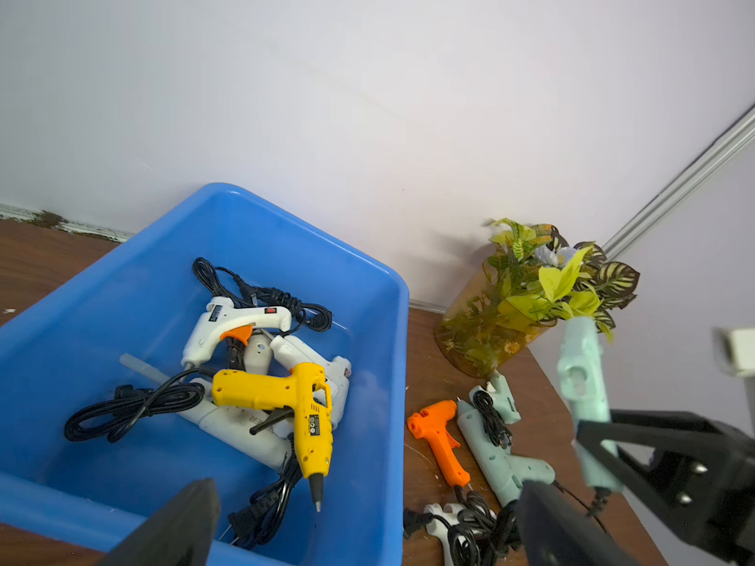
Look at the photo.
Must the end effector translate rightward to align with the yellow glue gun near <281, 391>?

no

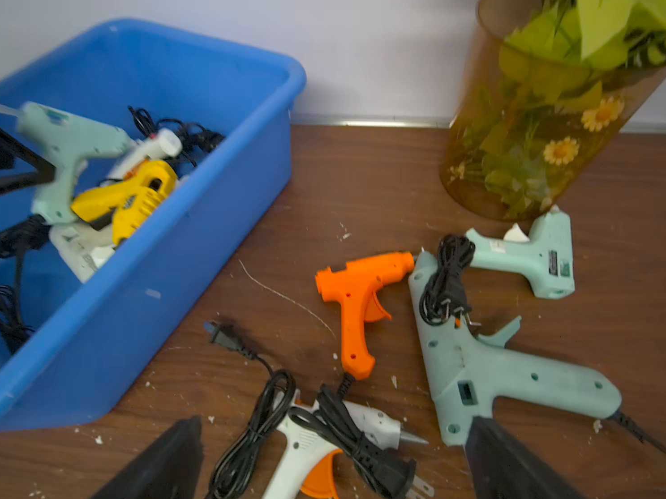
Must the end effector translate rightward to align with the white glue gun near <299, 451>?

no

